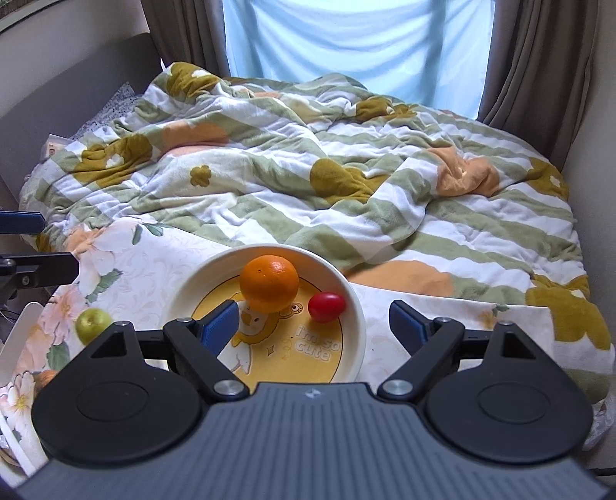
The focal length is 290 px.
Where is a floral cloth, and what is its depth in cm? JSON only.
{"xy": [131, 265], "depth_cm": 34.1}
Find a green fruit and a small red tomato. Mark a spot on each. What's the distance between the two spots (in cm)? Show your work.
Green fruit: at (92, 325), depth ≈ 23.5 cm
Small red tomato: at (326, 307), depth ≈ 26.4 cm
Gap across the image ≈ 25.5 cm
Depth gap = 26.4 − 23.5 = 2.9 cm
Total distance = √(gap across the image² + depth gap²) = √(25.5² + 2.9²) = 25.7 cm
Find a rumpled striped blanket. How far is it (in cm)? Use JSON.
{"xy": [308, 162], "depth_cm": 68.9}
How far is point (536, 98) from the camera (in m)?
0.80
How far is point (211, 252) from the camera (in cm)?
36.0
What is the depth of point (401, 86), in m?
1.19
